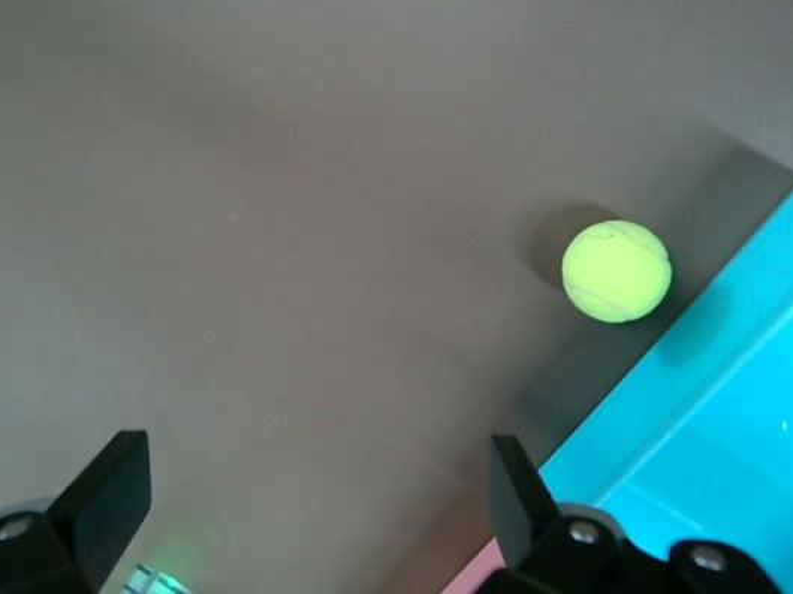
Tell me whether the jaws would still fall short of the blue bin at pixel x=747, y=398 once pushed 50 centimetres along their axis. no
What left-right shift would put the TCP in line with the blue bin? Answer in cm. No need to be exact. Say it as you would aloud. thirty centimetres to the right
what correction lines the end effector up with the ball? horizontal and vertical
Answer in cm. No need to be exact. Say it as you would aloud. eighteen centimetres to the right / one centimetre up
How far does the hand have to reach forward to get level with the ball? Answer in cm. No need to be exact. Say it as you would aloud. twenty centimetres
